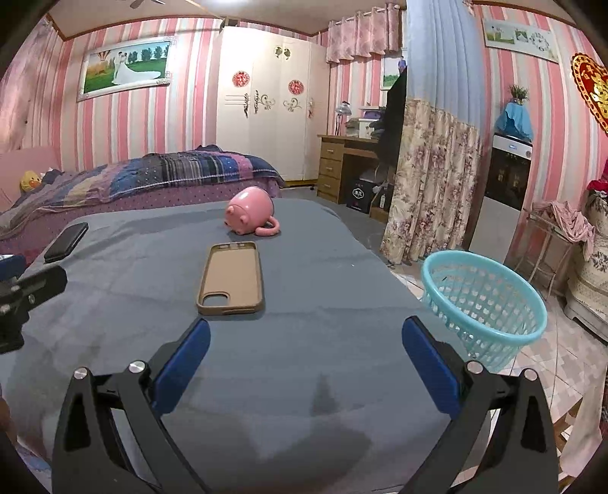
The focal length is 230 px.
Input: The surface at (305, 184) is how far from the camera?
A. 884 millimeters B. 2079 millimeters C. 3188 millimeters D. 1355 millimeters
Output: C
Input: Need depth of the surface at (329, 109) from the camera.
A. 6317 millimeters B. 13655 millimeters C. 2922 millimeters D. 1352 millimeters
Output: C
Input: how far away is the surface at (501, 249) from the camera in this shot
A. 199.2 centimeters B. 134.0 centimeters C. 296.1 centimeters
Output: B
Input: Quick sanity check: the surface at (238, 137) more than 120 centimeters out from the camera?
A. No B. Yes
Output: B
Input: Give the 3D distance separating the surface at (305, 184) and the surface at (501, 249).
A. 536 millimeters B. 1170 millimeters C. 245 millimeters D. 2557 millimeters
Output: D
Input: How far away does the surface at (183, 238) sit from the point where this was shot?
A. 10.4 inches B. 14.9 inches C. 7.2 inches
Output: B
